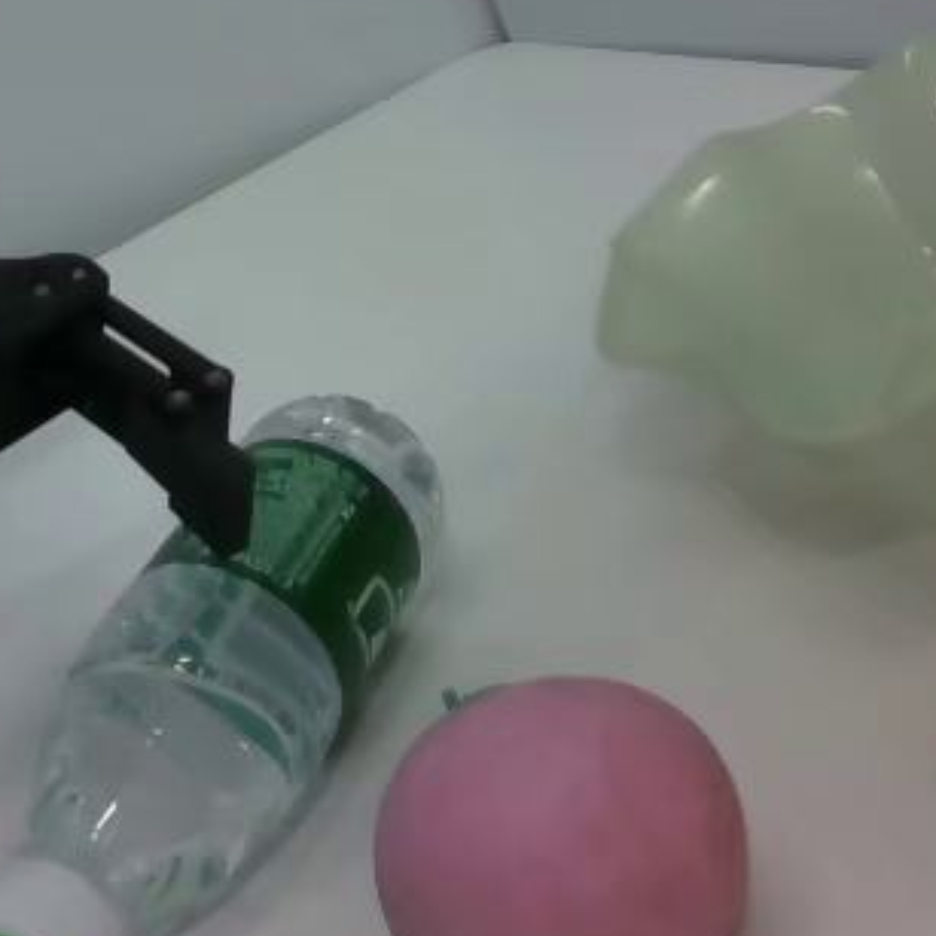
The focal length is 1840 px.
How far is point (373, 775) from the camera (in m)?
0.432
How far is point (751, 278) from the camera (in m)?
0.517
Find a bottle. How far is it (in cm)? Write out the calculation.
Pixel: (211, 696)
Edges: (90, 642), (315, 779)
Span in pixels = sqrt((315 - 90)**2 + (779 - 642)**2) = 263 px
True span ~ 6.0 cm
Depth = focal length * true span / span in pixels = 1840 * 6.0 / 263 = 42.0 cm
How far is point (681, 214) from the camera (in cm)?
52.5
